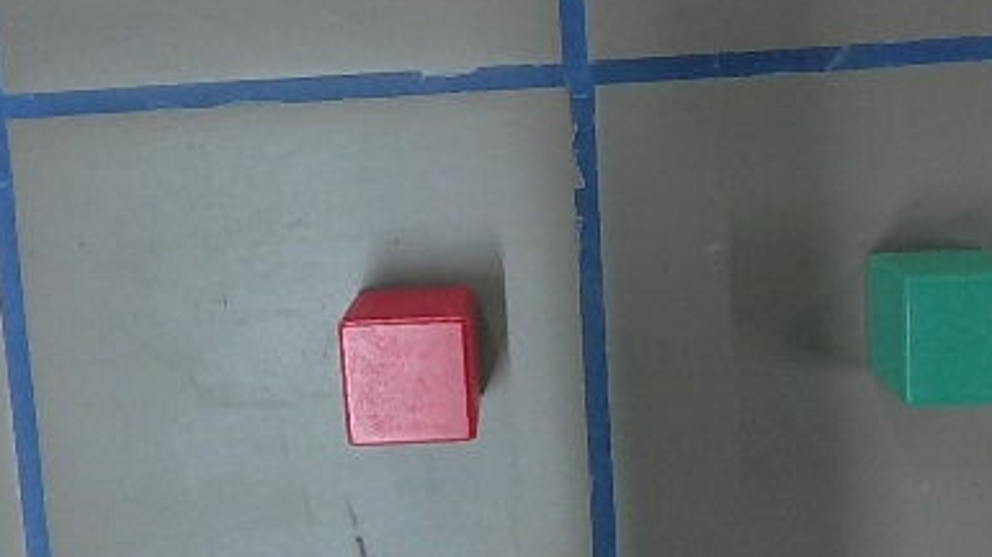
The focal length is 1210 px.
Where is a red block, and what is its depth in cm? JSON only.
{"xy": [410, 362], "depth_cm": 44.9}
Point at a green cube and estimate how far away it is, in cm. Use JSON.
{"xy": [954, 318], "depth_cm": 43.8}
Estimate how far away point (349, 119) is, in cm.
48.8
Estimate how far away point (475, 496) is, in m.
0.516
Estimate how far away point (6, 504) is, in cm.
52.2
